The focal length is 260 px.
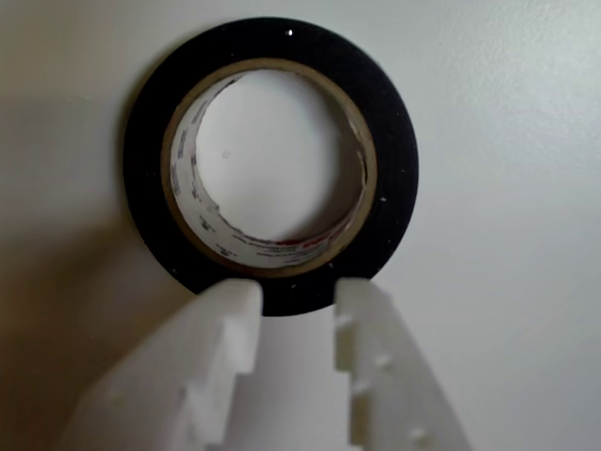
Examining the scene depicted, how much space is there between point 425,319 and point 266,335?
0.081m

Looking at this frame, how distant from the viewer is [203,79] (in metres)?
0.108

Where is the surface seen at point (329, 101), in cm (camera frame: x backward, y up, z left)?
(-11.7, 5.5, -1.3)

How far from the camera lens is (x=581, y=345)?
141mm

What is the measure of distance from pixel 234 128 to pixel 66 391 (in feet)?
0.565

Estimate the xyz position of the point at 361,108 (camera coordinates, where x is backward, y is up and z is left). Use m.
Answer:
(-0.108, 0.047, -0.025)

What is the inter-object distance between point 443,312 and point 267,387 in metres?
0.098

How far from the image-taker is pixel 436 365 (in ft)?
0.463

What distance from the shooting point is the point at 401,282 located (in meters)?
0.132

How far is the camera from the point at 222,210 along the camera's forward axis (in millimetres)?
125

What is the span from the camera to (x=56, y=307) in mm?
131

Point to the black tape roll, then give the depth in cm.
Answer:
[148, 164], 11.3 cm

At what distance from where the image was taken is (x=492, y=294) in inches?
5.30

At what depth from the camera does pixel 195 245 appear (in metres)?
0.116

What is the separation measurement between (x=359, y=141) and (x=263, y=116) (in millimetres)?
44
